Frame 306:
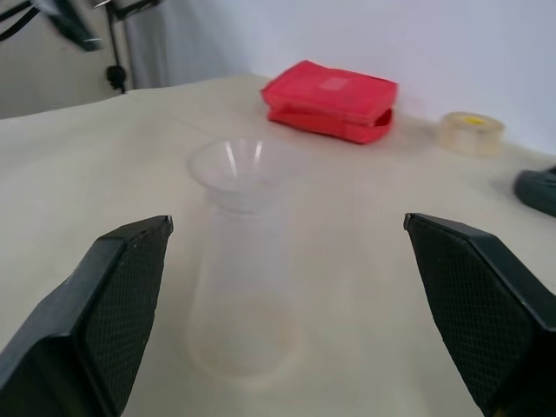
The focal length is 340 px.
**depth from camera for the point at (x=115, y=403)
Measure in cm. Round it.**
6 cm.

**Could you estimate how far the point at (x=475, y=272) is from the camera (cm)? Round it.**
Close to 7 cm.

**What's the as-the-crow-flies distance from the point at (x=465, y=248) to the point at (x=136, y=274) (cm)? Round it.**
~7 cm

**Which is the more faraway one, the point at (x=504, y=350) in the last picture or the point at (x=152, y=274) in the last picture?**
The point at (x=152, y=274) in the last picture is the farther one.

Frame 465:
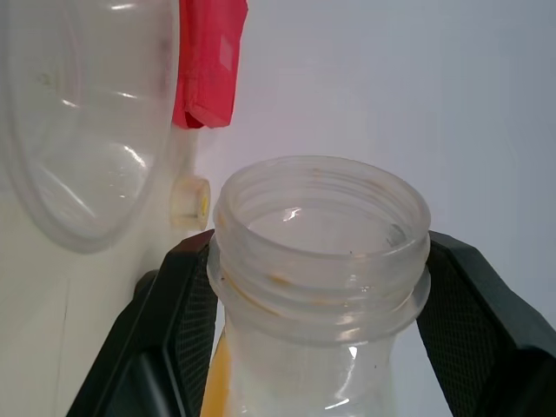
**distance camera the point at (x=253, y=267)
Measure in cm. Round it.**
Looks like 7 cm.

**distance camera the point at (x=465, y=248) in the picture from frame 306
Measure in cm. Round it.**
7 cm.

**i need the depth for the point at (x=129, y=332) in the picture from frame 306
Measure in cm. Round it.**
Roughly 7 cm from the viewpoint.

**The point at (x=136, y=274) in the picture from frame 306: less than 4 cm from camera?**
nope

